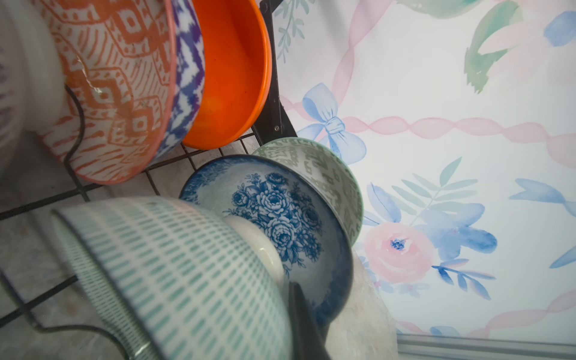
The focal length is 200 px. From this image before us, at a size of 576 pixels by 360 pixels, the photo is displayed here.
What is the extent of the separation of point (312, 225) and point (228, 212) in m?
0.068

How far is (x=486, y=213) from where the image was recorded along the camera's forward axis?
1.034ft

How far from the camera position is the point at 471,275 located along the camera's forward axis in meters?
0.364

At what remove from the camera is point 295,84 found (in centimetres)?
34.4

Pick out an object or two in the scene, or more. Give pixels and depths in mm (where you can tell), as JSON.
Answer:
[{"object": "plain orange bowl", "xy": [237, 78], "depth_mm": 157}, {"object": "pale mint bowl", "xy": [174, 264]}]

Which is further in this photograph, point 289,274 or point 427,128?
point 427,128

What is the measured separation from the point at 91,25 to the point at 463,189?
0.462 metres

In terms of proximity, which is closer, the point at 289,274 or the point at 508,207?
the point at 289,274

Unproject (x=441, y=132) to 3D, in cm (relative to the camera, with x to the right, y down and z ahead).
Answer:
(24.8, -6.6, 29.5)

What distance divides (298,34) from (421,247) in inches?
16.37

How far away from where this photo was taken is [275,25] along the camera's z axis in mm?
318

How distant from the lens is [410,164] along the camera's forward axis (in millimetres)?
328

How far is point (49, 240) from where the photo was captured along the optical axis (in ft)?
0.359

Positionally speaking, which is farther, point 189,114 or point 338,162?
point 338,162

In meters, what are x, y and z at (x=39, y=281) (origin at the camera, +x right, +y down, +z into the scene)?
(-0.119, 0.048, 0.102)

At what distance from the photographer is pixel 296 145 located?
0.180m

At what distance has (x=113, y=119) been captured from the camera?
13.4 centimetres

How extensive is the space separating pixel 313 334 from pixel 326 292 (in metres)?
0.081
